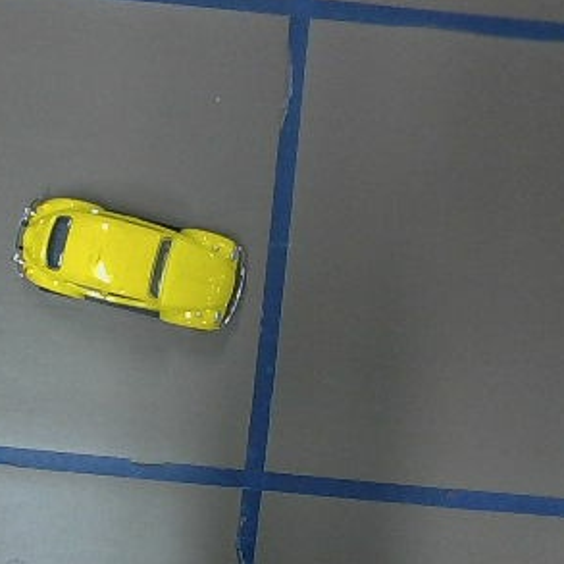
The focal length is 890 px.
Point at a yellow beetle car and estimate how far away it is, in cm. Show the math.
Location: (79, 249)
Opposite edges: (20, 232), (242, 290)
Apparent size = sqrt((242 - 20)^2 + (290 - 232)^2) = 229 px
True size: about 11.3 cm
Distance from the camera = focal length * true size / apparent size = 890 * 11.3 / 229 = 43.9 cm
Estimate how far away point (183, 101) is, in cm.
44.9
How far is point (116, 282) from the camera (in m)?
0.426
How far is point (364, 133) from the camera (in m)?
0.449
